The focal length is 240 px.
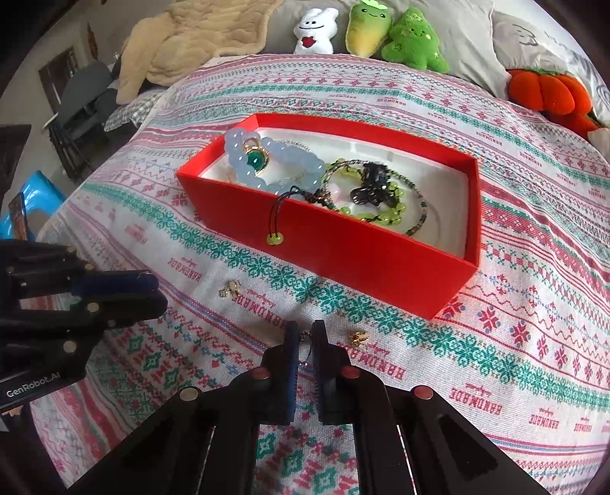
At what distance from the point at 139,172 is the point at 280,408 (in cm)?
28.5

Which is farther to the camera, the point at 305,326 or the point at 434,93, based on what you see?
the point at 434,93

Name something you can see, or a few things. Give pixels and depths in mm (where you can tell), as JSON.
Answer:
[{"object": "dark cord", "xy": [275, 213]}, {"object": "pale blue bead bracelet", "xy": [244, 160]}, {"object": "thin silvery chain", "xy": [303, 336]}, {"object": "red box", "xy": [343, 244], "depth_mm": 105}, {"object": "green bead bracelet", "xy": [397, 208]}]

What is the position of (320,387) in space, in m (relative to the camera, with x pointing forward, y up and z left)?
(0.077, -0.043, -0.005)

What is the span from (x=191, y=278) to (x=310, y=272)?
0.273 ft

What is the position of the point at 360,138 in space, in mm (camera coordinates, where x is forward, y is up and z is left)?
(145, 92, -39)

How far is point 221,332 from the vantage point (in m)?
0.130

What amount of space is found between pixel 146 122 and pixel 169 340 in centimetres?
71.6

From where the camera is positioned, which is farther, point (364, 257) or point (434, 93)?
point (434, 93)

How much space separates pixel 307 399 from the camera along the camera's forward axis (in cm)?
10.6

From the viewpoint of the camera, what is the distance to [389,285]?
0.367 ft

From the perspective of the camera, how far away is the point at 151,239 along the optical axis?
16.6cm

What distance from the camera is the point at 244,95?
1.067 ft

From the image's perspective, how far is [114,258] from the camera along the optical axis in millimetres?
164

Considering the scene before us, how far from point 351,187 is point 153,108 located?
30.38 inches

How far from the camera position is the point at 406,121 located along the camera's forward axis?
22.4 cm

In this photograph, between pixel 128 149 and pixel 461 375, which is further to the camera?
pixel 128 149

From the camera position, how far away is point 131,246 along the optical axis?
164 millimetres
